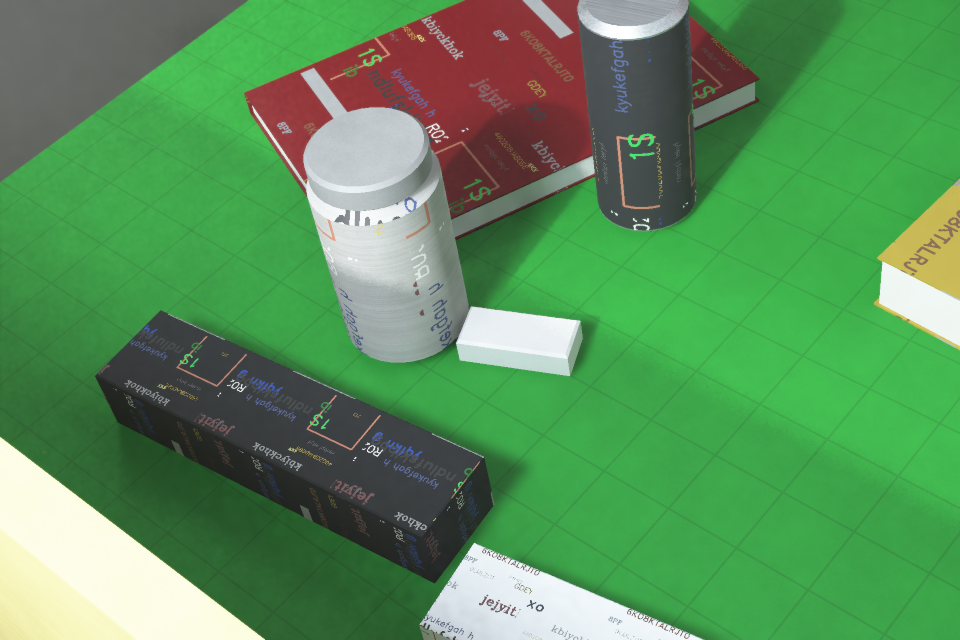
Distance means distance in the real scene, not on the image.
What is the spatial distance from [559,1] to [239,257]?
0.257 m

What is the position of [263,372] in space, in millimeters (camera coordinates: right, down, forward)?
(-103, 25, 727)

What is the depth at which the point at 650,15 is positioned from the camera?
716 millimetres

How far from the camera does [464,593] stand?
63.0 cm

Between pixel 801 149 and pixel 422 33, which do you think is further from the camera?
pixel 422 33

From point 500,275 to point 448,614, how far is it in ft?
0.755

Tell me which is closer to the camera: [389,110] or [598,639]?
[598,639]

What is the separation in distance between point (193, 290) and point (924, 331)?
38.0 cm

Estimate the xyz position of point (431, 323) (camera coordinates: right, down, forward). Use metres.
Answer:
(-0.024, 0.002, 0.748)

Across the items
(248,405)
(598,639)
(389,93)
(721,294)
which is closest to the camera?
(598,639)

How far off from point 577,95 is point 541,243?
104 millimetres

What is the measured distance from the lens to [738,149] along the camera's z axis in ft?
2.769

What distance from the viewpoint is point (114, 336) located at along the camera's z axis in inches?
31.92

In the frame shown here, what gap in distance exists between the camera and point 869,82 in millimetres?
867

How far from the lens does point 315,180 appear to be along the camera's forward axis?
27.20 inches

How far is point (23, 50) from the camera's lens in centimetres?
115.1

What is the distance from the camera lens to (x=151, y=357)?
0.744 m
